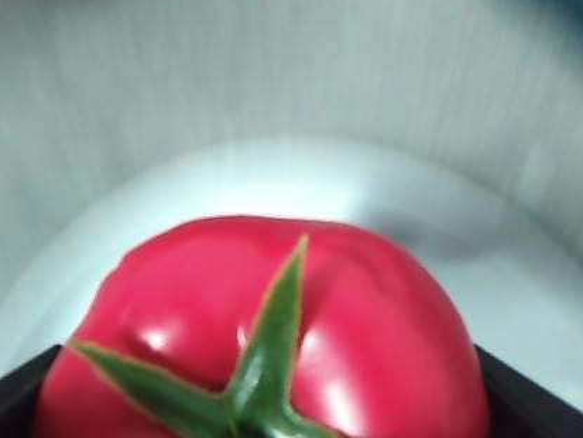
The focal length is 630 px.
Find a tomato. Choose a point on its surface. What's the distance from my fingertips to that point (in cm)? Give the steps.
Where the fingertips would meet: at (263, 363), depth ≈ 12.3 cm
Tomato: at (264, 385), depth ≈ 8.8 cm
Ahead = object depth - fingertip depth = 8.8 - 12.3 = -3.5 cm
Right of the fingertips ≈ 0.0 cm
Down from the fingertips ≈ -0.6 cm
Straight-line distance = √(ahead² + right² + down²) = √((-3.5)² + 0.0² + (-0.6)²) = 3.6 cm
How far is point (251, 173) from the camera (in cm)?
17.8
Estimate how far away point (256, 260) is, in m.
0.10
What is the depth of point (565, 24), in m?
0.18
